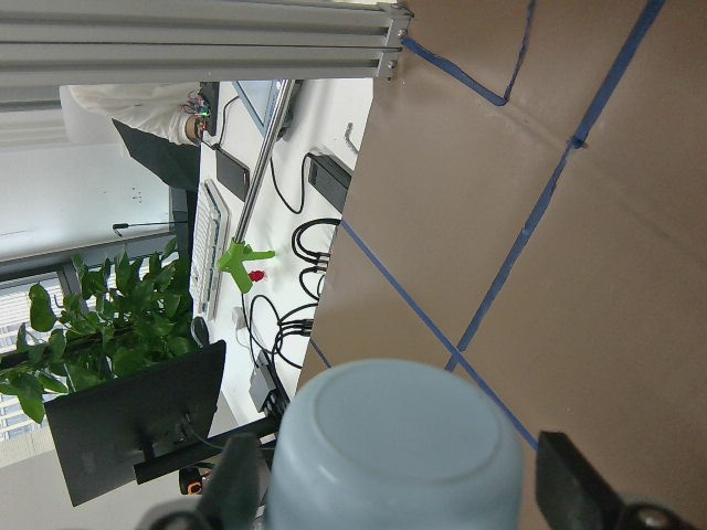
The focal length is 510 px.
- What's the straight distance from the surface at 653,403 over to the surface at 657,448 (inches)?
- 1.4 in or so.
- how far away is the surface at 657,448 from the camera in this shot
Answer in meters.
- 0.381 m.
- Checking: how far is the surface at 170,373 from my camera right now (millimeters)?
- Roughly 941 mm from the viewpoint.
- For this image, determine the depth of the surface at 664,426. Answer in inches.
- 14.7 in from the camera.
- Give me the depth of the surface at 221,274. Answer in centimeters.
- Estimated at 135.7 cm.
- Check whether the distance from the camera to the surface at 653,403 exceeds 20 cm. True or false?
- true
